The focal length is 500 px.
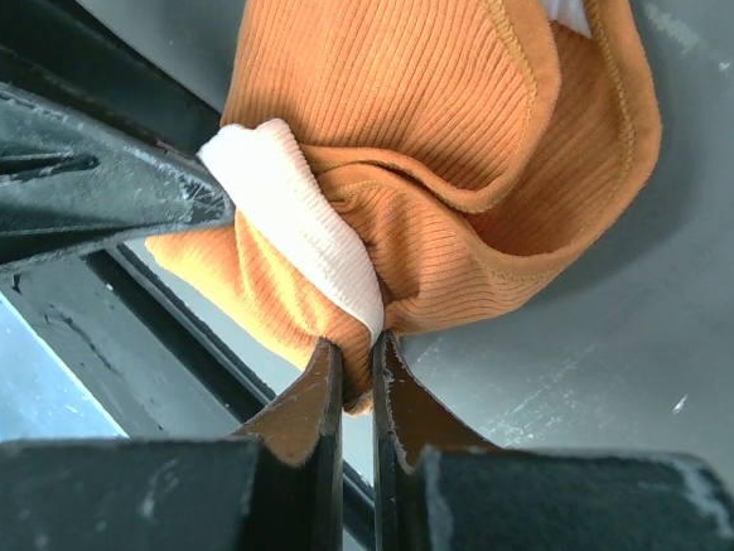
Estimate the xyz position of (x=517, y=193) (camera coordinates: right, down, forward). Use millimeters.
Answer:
(33, -18, 108)

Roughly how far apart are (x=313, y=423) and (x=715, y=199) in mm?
87

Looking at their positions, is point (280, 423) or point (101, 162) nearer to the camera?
point (280, 423)

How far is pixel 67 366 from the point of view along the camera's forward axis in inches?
13.42

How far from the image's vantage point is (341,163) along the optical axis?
12.5 cm

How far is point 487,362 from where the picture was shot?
0.142 m

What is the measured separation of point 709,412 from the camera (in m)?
0.112

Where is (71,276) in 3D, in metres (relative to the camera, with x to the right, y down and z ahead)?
(-0.168, 0.001, 0.282)

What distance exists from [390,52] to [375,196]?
0.033 meters

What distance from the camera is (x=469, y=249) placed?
4.21 inches

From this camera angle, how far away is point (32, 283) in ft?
1.034

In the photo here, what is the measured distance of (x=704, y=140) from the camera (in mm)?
91

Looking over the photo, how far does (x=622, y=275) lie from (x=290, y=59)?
9.4 centimetres

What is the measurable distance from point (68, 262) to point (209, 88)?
0.173m

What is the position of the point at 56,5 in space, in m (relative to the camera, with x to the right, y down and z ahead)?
(-0.076, -0.066, 0.120)

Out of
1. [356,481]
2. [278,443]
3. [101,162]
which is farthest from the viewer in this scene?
[101,162]

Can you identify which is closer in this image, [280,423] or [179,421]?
[280,423]

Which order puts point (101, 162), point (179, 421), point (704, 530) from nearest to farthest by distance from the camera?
point (704, 530) → point (101, 162) → point (179, 421)

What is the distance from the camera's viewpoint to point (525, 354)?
134 mm

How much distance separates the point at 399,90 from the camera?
0.112 meters

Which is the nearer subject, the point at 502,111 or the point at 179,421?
the point at 502,111

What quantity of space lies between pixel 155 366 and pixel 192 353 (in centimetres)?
2.9

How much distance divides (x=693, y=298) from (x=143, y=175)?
12.8 centimetres
